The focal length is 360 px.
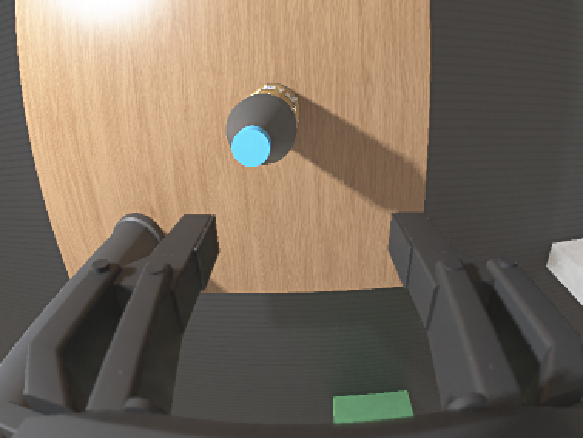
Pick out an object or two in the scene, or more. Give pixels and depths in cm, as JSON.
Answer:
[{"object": "bottle", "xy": [266, 117], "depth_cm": 29.7}]

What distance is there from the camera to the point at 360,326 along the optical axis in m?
1.630

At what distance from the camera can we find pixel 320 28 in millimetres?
411

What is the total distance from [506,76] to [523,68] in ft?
0.285

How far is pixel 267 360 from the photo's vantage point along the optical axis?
5.756 ft

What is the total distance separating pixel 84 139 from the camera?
488 mm

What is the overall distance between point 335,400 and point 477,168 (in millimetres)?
1426

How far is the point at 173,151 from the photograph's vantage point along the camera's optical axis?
0.491 m

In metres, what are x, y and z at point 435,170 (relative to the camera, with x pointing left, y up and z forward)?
(-0.546, 0.177, 1.286)

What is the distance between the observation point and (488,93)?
3.751 feet

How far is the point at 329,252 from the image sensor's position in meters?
0.551

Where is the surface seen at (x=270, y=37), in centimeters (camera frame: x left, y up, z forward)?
(2.9, 22.9, 41.8)

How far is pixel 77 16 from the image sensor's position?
1.328 feet
